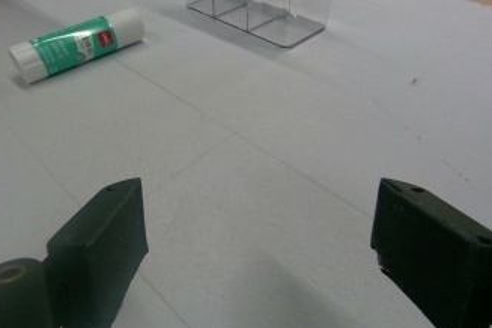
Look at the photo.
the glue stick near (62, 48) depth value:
0.23 m
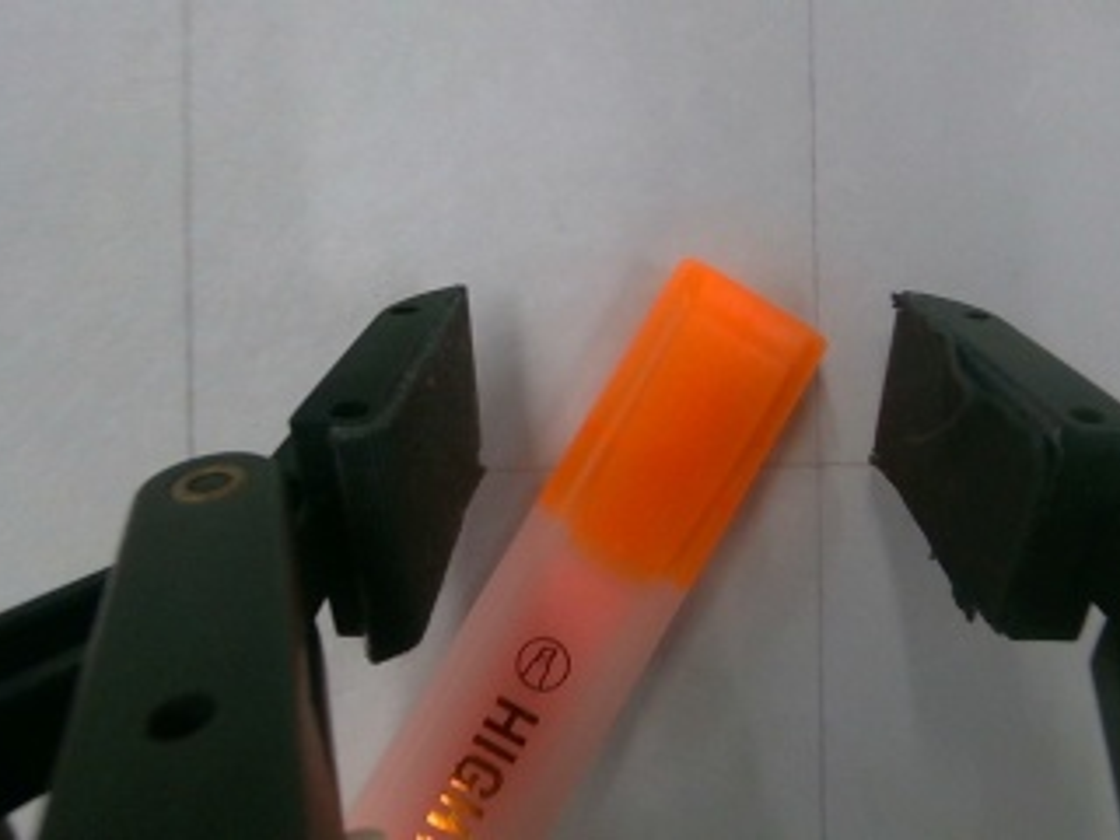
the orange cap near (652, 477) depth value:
0.10 m
